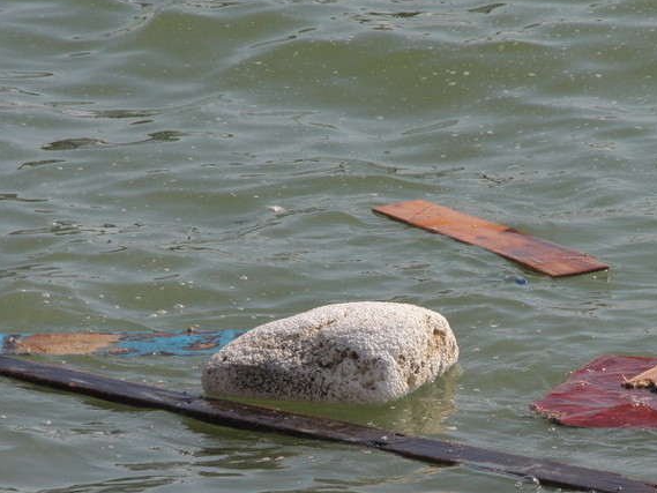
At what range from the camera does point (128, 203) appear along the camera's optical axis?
19627mm

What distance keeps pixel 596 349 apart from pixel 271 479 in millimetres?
3307

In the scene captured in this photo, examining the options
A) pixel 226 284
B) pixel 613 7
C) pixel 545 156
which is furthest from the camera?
pixel 613 7

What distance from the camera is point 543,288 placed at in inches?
658

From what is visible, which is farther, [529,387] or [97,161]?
[97,161]

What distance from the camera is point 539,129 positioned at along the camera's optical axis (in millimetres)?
21598

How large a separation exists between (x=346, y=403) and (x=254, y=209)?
555 cm

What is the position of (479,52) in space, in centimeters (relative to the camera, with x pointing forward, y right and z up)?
(2390, 123, 157)

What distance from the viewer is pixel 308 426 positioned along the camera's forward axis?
13.2 metres

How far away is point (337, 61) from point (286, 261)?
21.4 feet

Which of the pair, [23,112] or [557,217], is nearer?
[557,217]

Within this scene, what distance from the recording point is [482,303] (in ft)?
53.6

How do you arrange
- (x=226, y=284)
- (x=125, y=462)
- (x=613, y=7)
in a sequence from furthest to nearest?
1. (x=613, y=7)
2. (x=226, y=284)
3. (x=125, y=462)

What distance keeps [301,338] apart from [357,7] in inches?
476

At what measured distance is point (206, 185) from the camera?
66.1ft

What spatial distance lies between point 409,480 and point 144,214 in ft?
24.6

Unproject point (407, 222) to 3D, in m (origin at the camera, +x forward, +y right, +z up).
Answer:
(18.61, 0.50, 0.15)

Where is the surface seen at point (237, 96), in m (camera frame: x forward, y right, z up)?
(23.23, -0.72, 1.18)

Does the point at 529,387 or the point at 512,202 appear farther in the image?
the point at 512,202

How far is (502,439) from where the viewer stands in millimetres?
13049

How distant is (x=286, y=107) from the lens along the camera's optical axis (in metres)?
22.8

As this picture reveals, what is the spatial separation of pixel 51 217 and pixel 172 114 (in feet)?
11.8

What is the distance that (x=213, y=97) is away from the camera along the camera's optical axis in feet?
76.1
